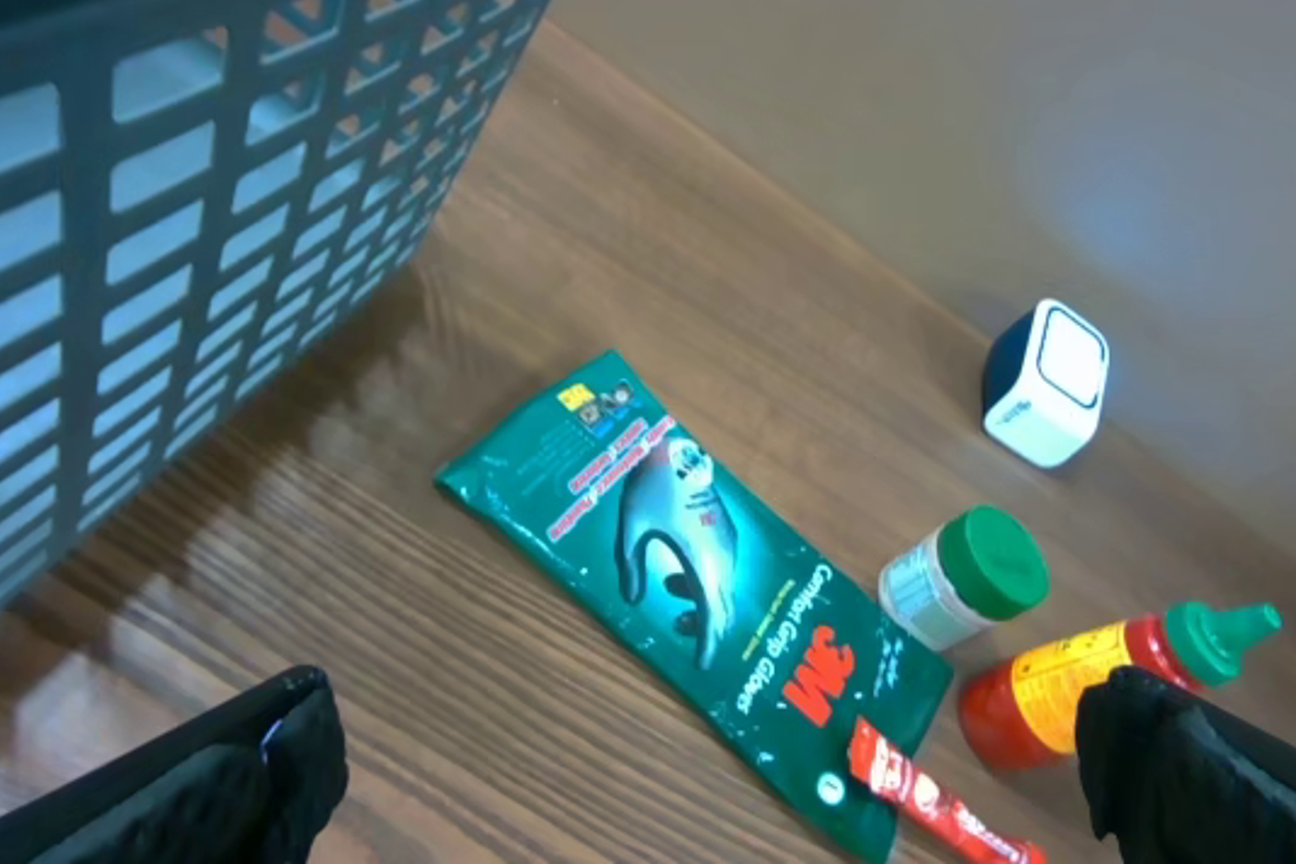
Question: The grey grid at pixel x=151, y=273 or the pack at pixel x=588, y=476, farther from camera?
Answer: pack

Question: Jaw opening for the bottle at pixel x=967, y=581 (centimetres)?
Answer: 6.1

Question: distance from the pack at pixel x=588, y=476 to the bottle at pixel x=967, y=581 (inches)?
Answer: 8.6

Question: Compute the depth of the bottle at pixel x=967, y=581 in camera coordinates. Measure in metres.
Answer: 0.444

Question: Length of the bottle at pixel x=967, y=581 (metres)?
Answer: 0.096

